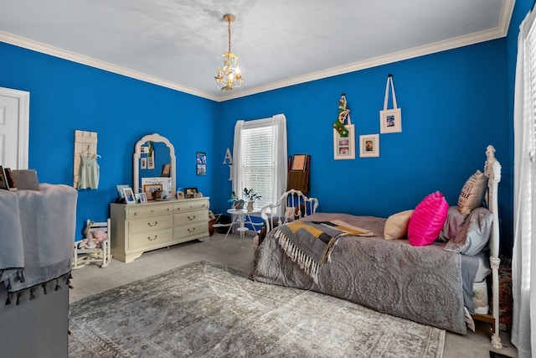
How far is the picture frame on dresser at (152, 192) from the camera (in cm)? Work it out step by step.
Opposite edges: (142, 190), (162, 190)
Physical size ≈ 32.1 cm
Apparent size = 162 - 142 = 20 px
Focal length ≈ 280 px
Depth = focal length × physical size / apparent size = 280 × 32.1 / 20 = 449.4 cm
